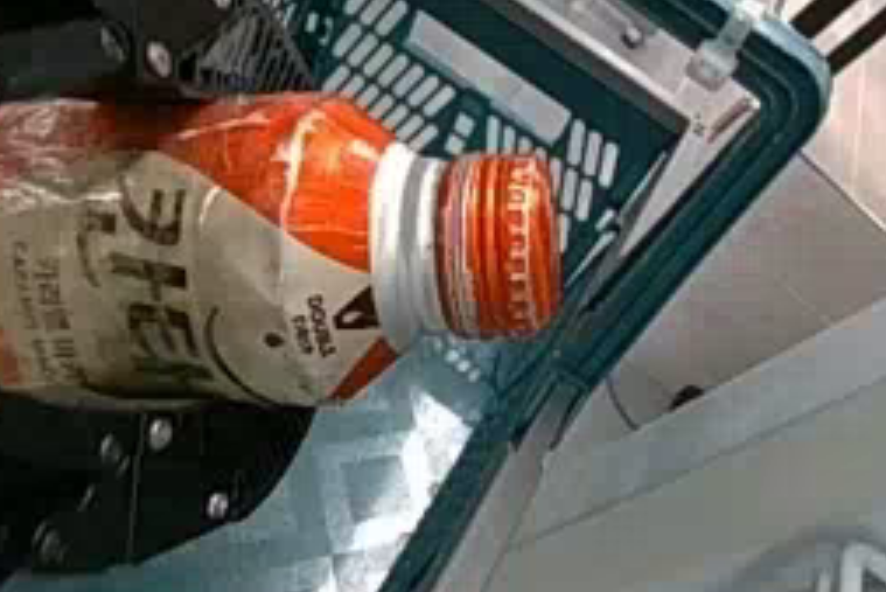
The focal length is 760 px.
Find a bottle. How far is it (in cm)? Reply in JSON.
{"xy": [218, 250], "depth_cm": 14.1}
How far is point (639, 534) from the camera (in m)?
0.333
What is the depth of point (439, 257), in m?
0.156
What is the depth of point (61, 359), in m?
0.149
